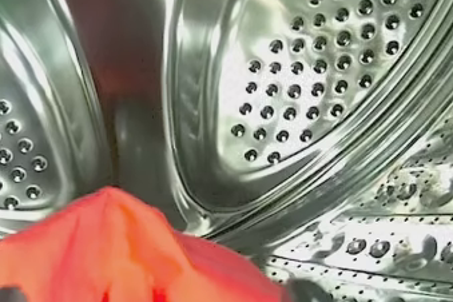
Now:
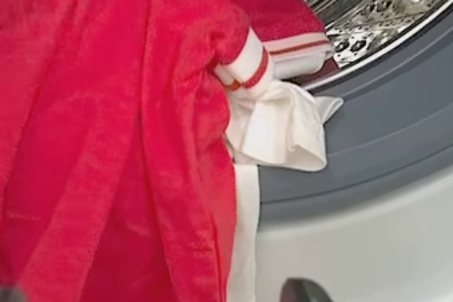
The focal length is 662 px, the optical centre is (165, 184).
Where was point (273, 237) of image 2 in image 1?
out of view
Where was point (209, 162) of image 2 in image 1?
out of view
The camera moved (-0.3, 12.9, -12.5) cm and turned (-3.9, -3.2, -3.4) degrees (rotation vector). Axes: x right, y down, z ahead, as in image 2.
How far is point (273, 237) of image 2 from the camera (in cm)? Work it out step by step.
In image 1: out of view, so can't triangulate
Depth ≈ 26.7 cm
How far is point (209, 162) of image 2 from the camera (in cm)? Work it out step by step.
In image 1: out of view, so can't triangulate
Depth ≈ 21.7 cm
